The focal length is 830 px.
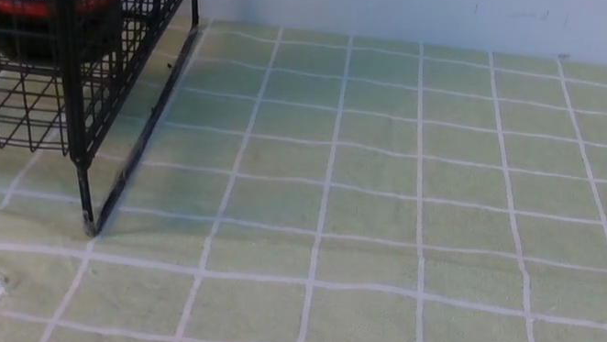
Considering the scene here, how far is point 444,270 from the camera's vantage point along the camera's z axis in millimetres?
395

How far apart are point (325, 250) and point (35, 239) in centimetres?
13.6

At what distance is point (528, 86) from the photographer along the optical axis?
0.564 metres

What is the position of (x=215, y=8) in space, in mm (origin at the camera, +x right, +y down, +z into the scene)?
(-63, -117, 610)

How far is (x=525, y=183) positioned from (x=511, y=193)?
16 millimetres

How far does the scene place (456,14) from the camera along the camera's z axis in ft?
1.929

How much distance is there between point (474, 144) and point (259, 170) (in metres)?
0.133

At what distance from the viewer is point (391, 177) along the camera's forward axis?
464 mm

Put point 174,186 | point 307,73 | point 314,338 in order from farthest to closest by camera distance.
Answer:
point 307,73, point 174,186, point 314,338

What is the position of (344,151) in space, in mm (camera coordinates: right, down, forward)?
(24, -11, 484)

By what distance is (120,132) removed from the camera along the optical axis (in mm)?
485

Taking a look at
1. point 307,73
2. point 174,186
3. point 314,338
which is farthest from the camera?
point 307,73

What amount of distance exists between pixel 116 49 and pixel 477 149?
0.213m

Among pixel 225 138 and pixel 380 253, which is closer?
pixel 380 253

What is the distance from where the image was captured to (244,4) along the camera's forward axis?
605 millimetres

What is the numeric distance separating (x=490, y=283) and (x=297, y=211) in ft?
0.350

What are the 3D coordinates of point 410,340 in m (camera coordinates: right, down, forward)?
(0.046, 0.073, 0.354)

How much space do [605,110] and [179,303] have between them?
1.066 ft

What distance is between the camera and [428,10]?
59.0 cm

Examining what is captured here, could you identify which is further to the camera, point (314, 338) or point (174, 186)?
point (174, 186)

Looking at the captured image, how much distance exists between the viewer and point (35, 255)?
15.43 inches

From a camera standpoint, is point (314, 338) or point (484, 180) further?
point (484, 180)

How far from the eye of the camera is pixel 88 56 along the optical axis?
41.0cm
